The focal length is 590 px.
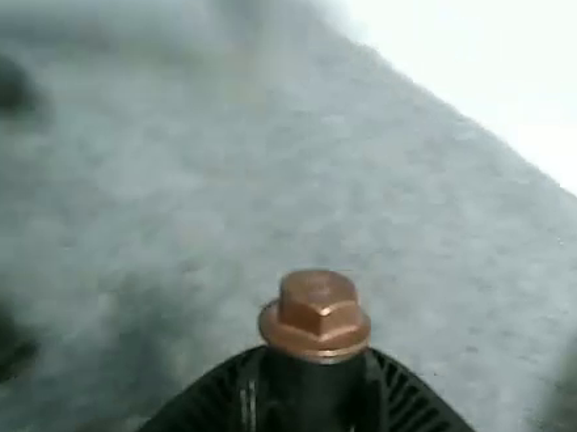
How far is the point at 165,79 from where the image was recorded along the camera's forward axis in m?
0.335

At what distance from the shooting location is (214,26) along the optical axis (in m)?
0.397

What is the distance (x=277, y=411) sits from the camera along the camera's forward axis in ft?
0.371

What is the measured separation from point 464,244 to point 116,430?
0.216 m

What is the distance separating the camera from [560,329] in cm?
31.2

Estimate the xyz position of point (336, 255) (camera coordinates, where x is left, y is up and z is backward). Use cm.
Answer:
(-2.3, -1.9, -28.7)

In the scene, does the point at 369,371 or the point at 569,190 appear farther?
the point at 569,190

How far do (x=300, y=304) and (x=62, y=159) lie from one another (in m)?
0.195

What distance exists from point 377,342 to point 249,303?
6.0 cm

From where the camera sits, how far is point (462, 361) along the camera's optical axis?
0.268 metres

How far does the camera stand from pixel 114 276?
0.235m

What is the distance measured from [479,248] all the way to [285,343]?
25.5cm

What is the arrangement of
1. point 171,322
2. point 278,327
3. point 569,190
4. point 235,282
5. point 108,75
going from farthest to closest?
point 569,190 > point 108,75 > point 235,282 > point 171,322 > point 278,327

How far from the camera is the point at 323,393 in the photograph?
0.358 feet

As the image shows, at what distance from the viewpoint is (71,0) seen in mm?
355

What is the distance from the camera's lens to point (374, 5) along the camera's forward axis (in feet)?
1.511

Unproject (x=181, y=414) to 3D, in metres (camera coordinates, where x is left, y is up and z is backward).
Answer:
(0.018, -0.033, -0.099)

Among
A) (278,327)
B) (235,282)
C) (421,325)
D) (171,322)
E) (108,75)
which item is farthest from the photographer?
(108,75)

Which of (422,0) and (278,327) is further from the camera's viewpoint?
(422,0)

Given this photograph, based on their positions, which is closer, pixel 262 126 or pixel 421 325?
pixel 421 325

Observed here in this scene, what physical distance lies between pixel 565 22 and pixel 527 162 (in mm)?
99

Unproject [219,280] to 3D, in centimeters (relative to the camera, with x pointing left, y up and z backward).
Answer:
(2.9, -2.7, -25.1)

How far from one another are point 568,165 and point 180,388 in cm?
34.7
